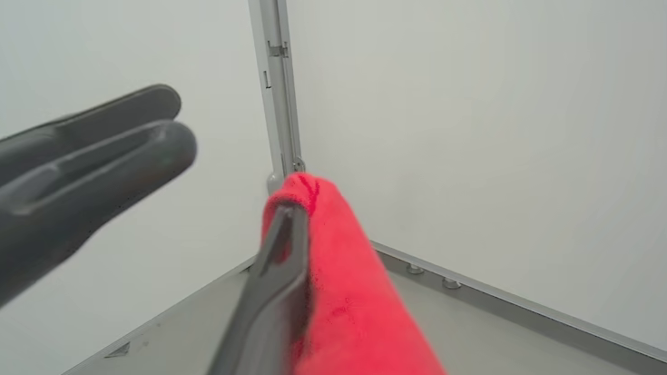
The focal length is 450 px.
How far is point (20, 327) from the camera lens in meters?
0.651

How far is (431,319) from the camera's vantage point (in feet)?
2.915

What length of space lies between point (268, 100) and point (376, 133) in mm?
224

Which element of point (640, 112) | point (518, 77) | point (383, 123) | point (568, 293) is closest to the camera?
point (640, 112)

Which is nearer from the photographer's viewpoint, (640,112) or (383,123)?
(640,112)

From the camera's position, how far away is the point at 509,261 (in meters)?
0.800

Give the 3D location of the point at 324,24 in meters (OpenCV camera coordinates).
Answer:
(-0.017, -0.315, 0.857)

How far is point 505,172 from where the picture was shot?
2.436ft

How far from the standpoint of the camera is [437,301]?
3.080 ft

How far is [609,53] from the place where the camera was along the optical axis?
0.591m

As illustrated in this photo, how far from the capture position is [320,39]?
34.42 inches

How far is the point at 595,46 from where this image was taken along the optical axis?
598mm

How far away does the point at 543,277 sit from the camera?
77.1cm

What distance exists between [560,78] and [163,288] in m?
0.741

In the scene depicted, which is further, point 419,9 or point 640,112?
point 419,9

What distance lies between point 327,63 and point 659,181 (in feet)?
1.876

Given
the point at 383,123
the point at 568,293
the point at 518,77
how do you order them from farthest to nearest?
the point at 383,123, the point at 568,293, the point at 518,77

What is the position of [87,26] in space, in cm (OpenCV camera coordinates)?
(-35.1, -23.0, 60.1)

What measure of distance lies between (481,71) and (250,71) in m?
0.408

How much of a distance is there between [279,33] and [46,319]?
0.680 metres

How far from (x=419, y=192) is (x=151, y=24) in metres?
0.555

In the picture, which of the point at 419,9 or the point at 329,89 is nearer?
the point at 419,9

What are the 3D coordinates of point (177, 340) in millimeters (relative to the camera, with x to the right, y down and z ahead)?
(-310, 306, 873)
